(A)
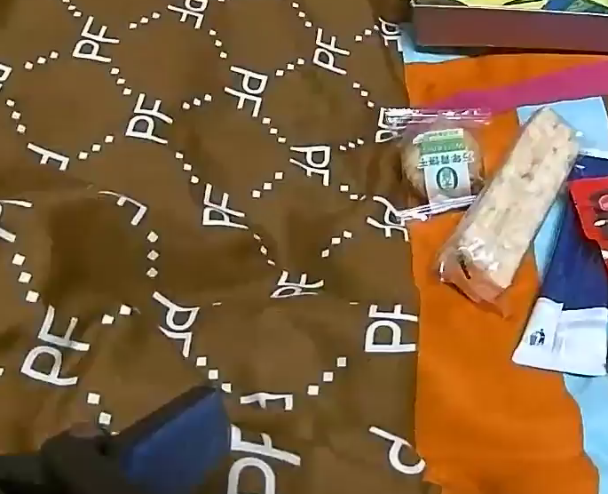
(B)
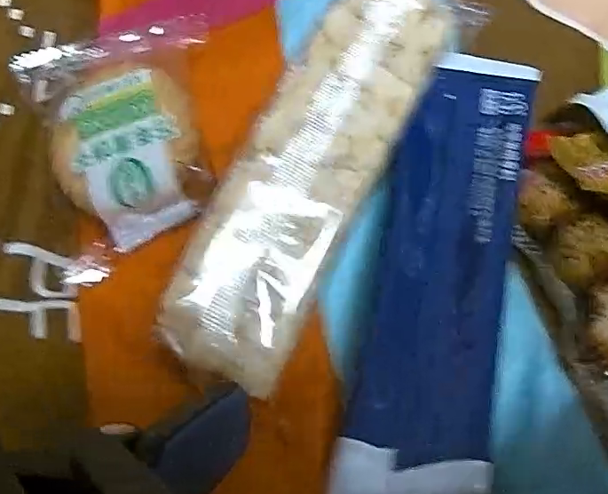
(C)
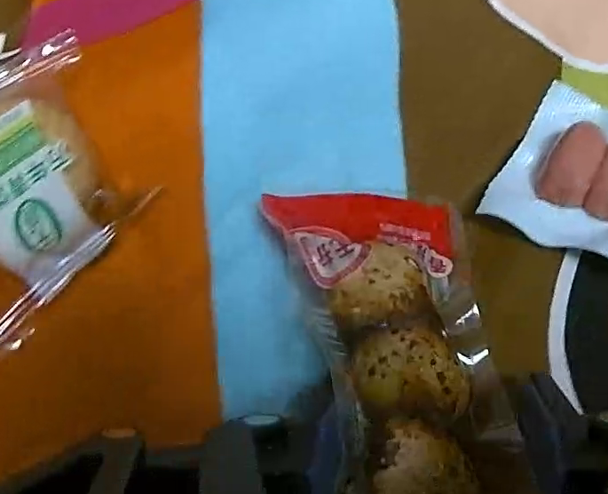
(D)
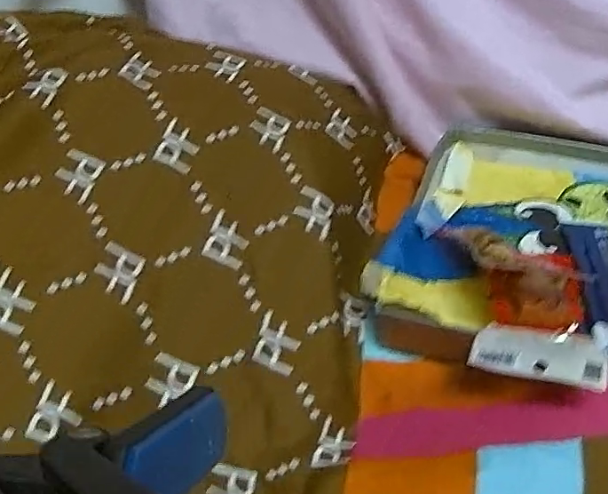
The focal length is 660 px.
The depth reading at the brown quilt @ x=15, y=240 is 14.4 inches.
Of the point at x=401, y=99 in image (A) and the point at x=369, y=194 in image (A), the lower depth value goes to the point at x=369, y=194 in image (A).
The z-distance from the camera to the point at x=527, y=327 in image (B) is 7.0 inches.
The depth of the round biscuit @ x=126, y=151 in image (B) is 7.2 inches.
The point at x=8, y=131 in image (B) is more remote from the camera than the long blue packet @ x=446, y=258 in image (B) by 1.5 inches.
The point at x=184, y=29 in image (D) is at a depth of 21.9 inches.
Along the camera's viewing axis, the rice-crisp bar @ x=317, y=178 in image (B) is 6.6 inches out.
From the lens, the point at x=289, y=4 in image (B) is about 8.8 inches away.
